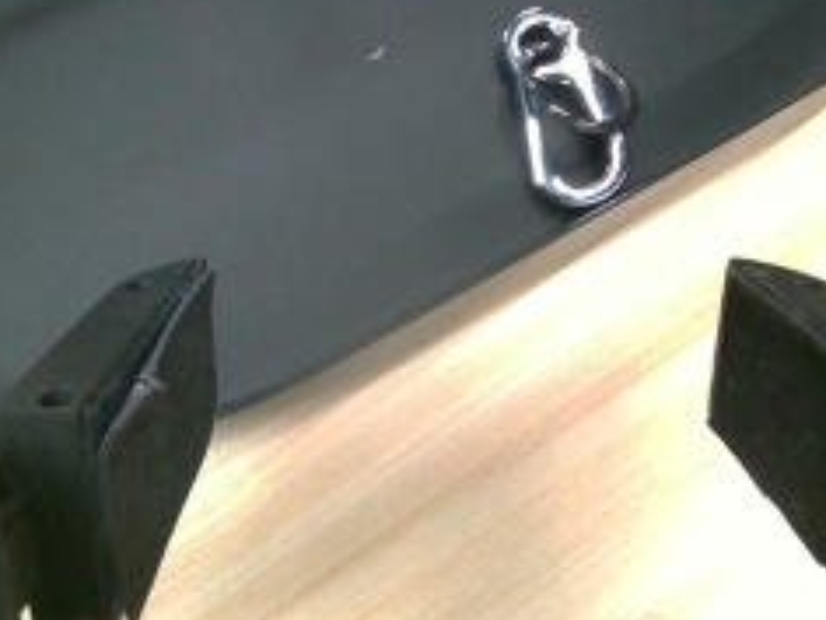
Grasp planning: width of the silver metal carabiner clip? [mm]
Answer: ~29mm
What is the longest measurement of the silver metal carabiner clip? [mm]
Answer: ~49mm
